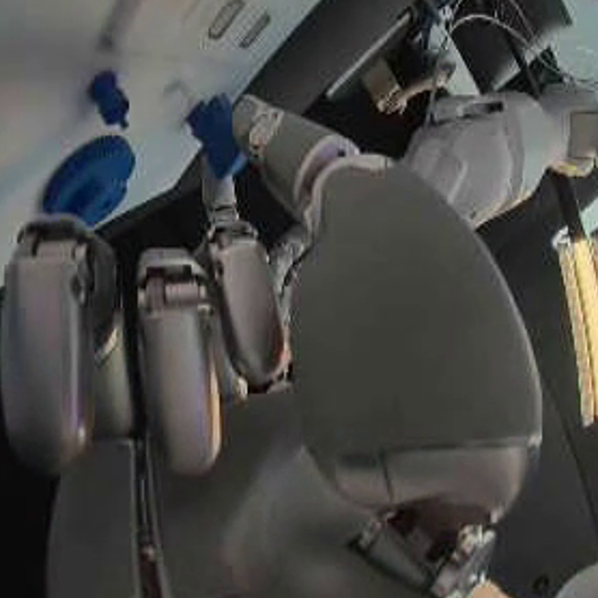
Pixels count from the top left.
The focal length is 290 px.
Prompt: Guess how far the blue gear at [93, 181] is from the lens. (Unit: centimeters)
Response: 13.1cm

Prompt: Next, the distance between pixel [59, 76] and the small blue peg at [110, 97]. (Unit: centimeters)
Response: 2.6cm

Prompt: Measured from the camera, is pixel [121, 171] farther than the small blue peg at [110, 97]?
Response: yes

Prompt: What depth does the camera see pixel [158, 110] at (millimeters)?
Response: 153mm

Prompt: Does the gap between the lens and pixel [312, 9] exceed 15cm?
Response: yes

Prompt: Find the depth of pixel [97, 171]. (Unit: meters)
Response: 0.128m

